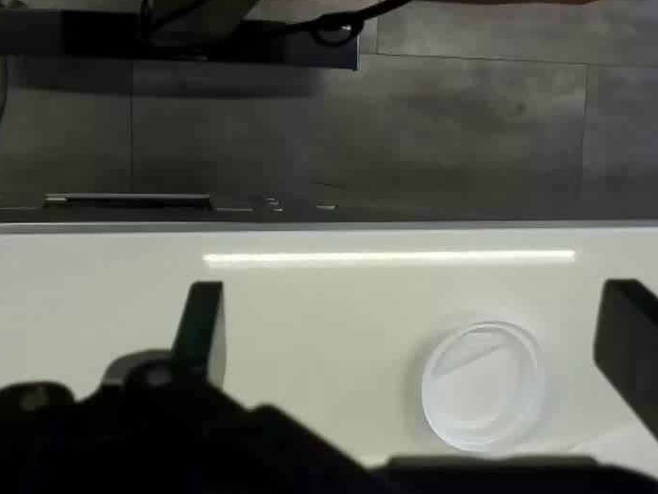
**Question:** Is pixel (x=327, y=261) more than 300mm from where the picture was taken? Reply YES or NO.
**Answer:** YES

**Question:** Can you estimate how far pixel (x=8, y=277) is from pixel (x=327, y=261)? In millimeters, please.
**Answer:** about 197mm

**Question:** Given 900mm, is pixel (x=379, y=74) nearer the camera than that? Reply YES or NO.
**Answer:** NO

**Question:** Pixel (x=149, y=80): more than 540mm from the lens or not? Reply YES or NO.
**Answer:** YES

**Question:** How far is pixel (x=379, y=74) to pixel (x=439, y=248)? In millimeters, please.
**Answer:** about 975mm

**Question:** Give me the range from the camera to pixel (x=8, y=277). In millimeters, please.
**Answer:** about 410mm

